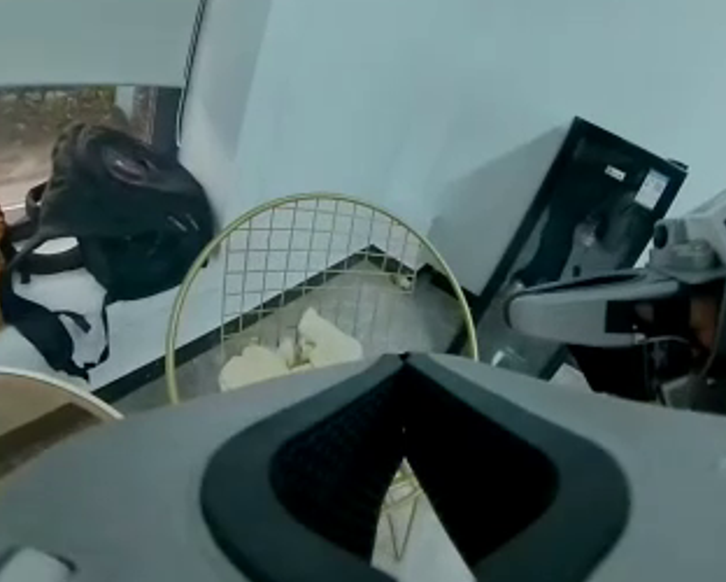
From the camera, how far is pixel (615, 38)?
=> 89.4 centimetres
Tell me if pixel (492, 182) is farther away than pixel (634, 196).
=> yes
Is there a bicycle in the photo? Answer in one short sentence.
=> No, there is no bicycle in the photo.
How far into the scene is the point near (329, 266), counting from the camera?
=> 152.3 centimetres
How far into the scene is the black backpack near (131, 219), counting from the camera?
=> 58.7 centimetres
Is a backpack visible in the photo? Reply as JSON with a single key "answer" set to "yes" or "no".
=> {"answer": "yes"}
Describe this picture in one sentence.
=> A grey and black gripper is in front of a round gold wire-grid object with pale yellowish items by it, with a dark backpack on a ledge to the left and a black panel leaning against a pale wall to the right.
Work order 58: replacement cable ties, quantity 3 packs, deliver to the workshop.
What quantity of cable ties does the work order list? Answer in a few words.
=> 3 packs
